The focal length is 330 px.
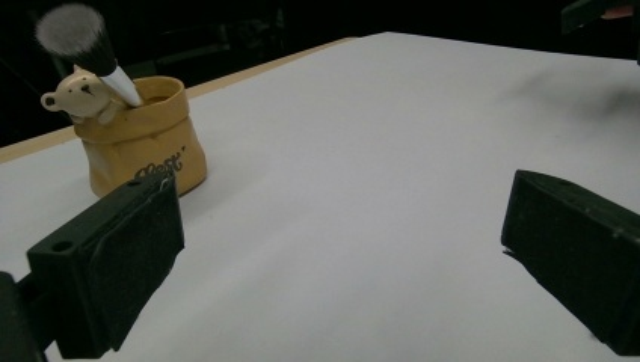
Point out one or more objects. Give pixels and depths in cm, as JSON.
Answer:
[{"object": "pouch", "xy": [142, 142], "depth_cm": 21.7}, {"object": "makeup brush", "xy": [83, 41], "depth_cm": 15.1}]

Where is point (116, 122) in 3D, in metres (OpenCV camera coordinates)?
(-0.128, -0.037, 0.205)

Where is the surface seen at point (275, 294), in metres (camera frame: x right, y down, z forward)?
(-0.024, 0.061, 0.175)

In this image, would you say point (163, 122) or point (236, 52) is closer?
point (163, 122)

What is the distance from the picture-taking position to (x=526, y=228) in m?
0.084

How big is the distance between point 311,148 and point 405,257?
14.2cm

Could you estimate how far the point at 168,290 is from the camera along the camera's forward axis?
7.03 inches

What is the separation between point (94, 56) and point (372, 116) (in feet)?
0.822

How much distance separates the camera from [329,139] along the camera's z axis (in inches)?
12.23

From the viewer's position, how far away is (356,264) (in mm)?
189

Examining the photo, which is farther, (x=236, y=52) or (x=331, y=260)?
(x=236, y=52)

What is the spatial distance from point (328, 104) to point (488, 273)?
25.4cm

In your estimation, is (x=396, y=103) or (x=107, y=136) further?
(x=396, y=103)

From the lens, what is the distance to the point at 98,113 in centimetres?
19.9

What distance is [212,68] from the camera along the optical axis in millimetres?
1206

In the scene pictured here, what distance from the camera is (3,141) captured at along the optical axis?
132.0 centimetres

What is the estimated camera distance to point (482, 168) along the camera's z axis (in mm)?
263

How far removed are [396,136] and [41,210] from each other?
0.978ft
